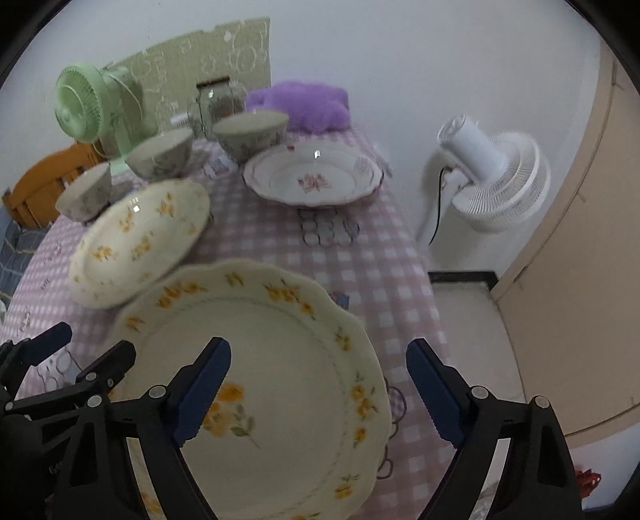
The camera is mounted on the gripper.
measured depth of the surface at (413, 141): 56.5 cm
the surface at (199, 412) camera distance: 7.3 cm
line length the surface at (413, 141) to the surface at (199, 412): 70.9 cm
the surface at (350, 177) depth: 32.2 cm
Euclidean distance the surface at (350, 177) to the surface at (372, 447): 31.4 cm
